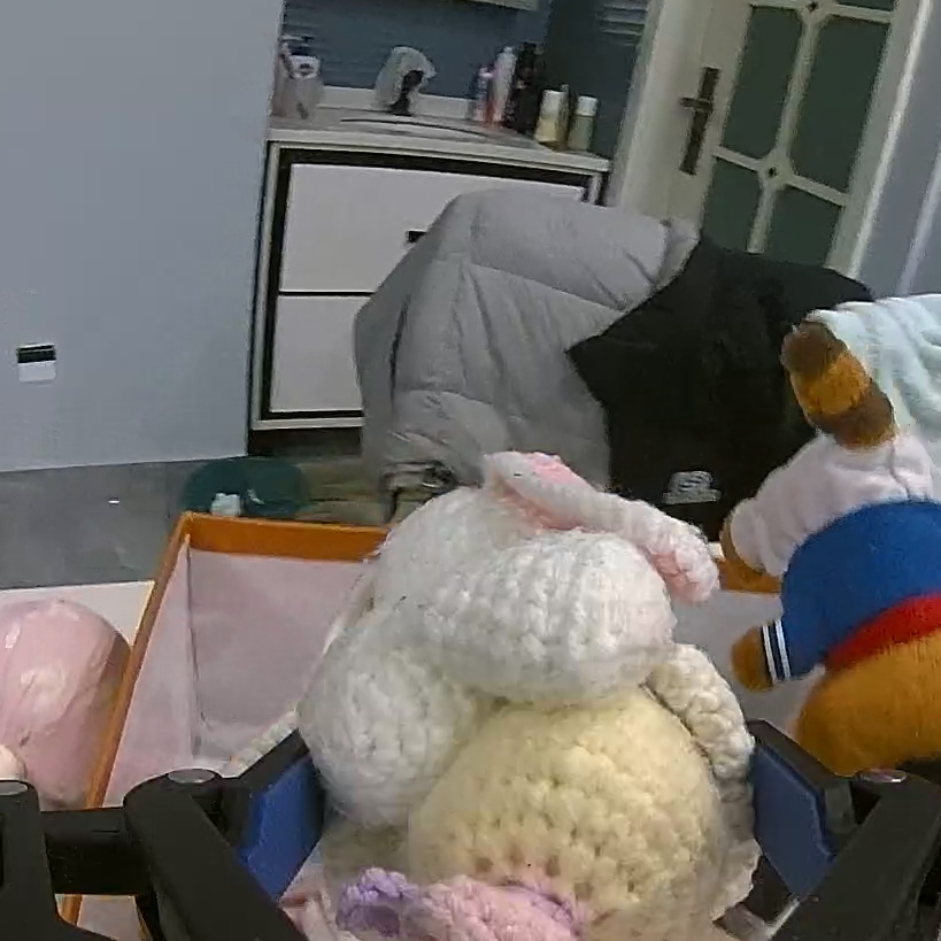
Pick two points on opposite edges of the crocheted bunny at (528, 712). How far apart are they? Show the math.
Actual span ≈ 6.7 cm
Edge pixels: (300, 725), (736, 702)
Apparent span = √((736 − 300)² + (725 − 702)²) = 437 px
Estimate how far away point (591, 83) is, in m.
1.88
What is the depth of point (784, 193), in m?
1.50
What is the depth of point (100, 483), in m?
1.69
